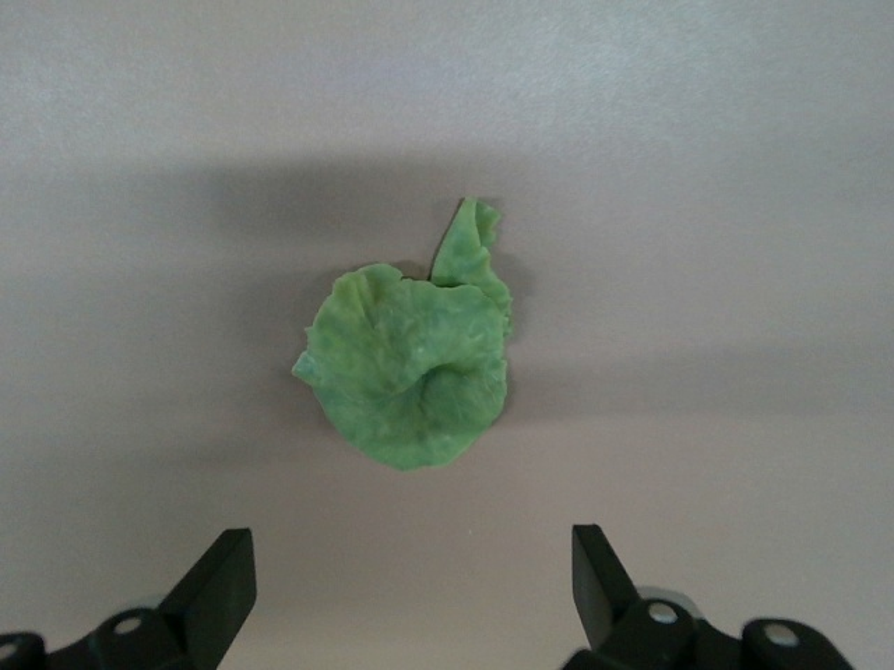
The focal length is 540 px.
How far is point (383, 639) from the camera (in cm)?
32.6
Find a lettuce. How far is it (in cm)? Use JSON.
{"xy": [414, 352], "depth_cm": 23.5}
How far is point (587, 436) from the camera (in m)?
0.270
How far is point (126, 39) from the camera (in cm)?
21.1
